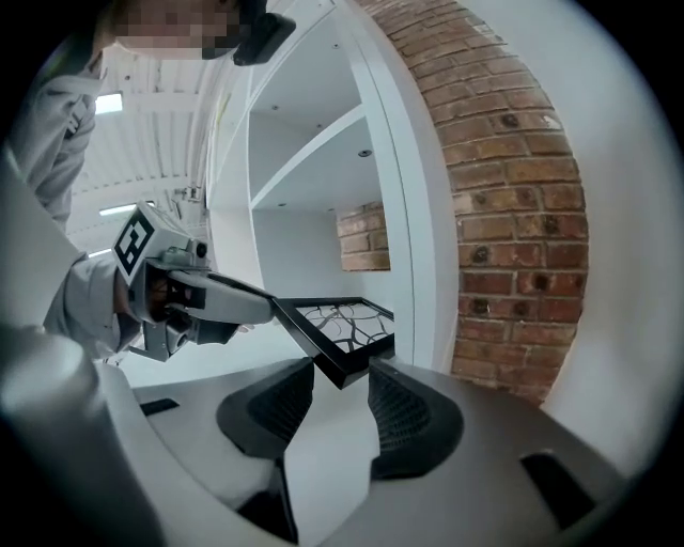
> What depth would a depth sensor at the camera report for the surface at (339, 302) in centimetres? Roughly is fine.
around 20 centimeters
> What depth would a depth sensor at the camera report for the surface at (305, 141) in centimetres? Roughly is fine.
around 34 centimeters
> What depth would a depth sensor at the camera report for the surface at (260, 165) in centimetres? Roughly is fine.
around 26 centimeters
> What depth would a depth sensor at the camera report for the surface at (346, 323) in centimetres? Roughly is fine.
around 15 centimeters
